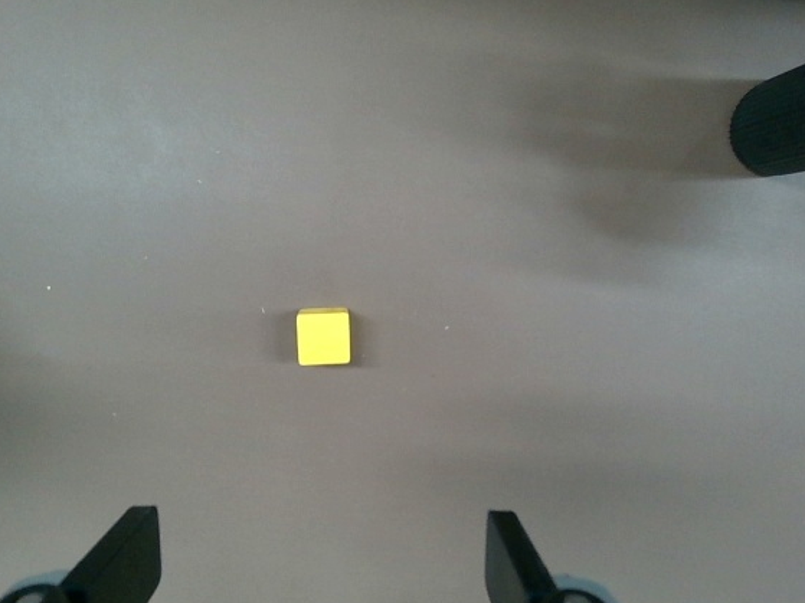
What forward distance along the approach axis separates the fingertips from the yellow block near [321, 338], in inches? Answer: 14.6 in
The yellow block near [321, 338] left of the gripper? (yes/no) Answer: yes
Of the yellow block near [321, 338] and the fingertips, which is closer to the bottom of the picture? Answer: the fingertips
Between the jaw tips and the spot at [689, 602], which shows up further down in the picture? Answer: the spot at [689, 602]
